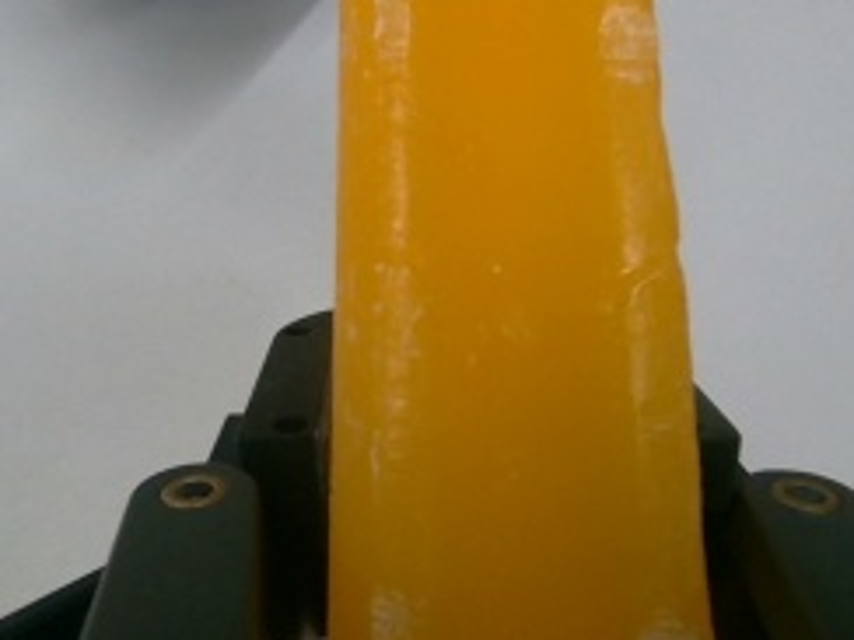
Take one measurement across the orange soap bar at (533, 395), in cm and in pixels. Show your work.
Real size ≈ 3.5 cm
Opposite edges: (334, 395), (691, 395)
Size in the image = 691 − 334 = 357 px
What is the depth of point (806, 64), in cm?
21.5
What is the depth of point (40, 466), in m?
0.173
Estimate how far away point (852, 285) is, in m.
0.202
